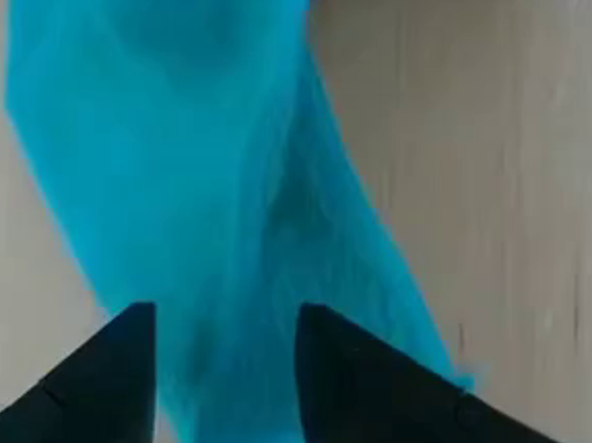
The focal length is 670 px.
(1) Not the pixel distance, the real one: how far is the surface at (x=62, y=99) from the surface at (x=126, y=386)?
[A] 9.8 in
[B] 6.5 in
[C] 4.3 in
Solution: [C] 4.3 in
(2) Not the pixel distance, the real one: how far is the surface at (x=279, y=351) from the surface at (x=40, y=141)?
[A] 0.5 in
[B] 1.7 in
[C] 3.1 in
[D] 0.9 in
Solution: [C] 3.1 in
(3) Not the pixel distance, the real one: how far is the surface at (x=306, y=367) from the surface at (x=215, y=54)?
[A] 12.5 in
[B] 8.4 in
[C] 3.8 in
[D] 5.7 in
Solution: [C] 3.8 in
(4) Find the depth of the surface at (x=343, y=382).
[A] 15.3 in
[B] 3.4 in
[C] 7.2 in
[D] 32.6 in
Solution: [B] 3.4 in
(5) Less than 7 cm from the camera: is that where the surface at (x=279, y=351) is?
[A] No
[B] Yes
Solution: [A] No
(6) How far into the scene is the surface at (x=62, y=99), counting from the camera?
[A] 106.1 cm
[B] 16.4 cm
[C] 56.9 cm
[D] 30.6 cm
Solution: [B] 16.4 cm
